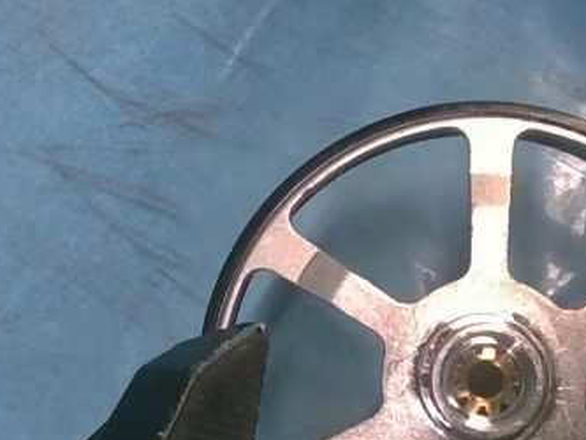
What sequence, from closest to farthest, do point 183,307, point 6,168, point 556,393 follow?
1. point 556,393
2. point 183,307
3. point 6,168

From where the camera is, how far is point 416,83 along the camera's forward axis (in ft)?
0.480

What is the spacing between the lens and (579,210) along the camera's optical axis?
0.425 feet

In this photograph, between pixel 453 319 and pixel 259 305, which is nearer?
pixel 453 319

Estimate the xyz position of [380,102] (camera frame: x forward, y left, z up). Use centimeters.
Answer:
(14.6, -1.9, 2.4)

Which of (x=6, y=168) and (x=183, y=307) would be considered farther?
(x=6, y=168)

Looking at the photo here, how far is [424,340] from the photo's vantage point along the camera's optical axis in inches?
3.91

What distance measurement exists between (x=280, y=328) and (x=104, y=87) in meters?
0.070

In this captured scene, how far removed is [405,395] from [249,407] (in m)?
0.023

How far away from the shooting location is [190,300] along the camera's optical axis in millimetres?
138

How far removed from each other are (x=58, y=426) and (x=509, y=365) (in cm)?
8.6

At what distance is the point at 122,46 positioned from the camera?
0.166 m

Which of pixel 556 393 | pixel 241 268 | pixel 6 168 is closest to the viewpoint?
pixel 556 393

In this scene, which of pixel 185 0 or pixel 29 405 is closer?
pixel 29 405

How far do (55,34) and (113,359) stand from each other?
0.080 m

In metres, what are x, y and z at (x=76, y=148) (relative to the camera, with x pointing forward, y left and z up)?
(0.157, 0.045, 0.015)

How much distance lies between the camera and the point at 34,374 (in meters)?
0.139

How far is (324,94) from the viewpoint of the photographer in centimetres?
15.0

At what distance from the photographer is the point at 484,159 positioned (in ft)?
0.352

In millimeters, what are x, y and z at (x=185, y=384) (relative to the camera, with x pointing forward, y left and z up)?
(77, 12, -18)

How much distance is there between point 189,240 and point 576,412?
8.2cm

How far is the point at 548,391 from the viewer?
0.093m
